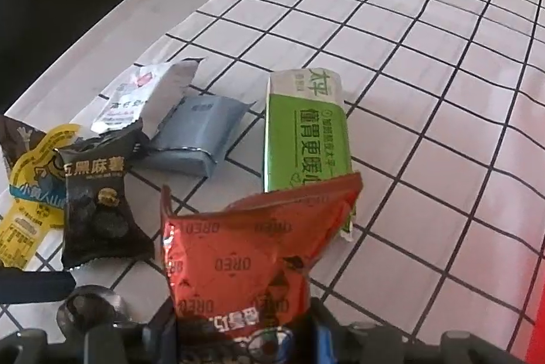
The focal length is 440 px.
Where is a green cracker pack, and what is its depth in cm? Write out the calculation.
Location: (305, 129)
Endpoints: (265, 132), (346, 123)
Span in pixels = √((346 − 265)² + (132 − 123)²) = 81 px
True span ≈ 4.6 cm
Depth = focal length × true span / span in pixels = 440 × 4.6 / 81 = 25.0 cm
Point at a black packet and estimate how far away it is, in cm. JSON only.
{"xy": [100, 227], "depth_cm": 21.9}
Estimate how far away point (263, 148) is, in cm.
25.8
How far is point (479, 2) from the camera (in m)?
0.317
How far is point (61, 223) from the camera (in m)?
0.235
